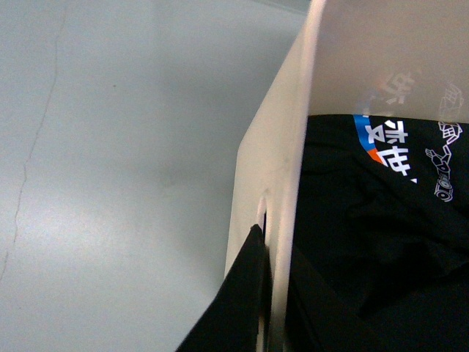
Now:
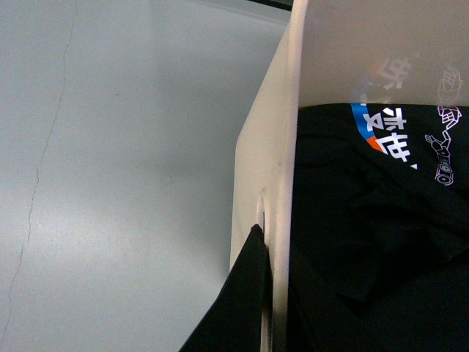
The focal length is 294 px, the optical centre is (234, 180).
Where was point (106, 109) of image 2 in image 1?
[99, 105]
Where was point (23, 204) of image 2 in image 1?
[9, 205]
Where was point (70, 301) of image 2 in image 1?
[59, 307]
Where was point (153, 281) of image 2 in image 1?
[147, 287]
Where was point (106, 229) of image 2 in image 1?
[98, 232]
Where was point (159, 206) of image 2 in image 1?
[154, 208]
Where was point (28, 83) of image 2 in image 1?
[16, 76]
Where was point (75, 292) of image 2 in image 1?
[64, 299]
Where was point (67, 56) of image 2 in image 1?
[59, 48]
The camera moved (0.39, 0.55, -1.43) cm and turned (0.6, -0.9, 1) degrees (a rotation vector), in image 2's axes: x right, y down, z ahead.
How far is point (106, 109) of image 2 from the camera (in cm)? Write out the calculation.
Match in image 1: (99, 105)
Lens distortion: small
Without the rotation = (99, 105) rotated by (-0.6, 0.9, -1) degrees = (104, 111)
Shift in x = 104 − 106 = -2 px, too small to triangulate
Depth ≈ 30.0 cm
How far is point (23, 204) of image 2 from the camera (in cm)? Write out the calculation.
Match in image 1: (9, 205)
Lens distortion: small
Without the rotation = (9, 205) rotated by (-0.6, 0.9, -1) degrees = (17, 212)
Shift in y = 212 − 204 = 8 px, too small to triangulate
Depth ≈ 28.4 cm
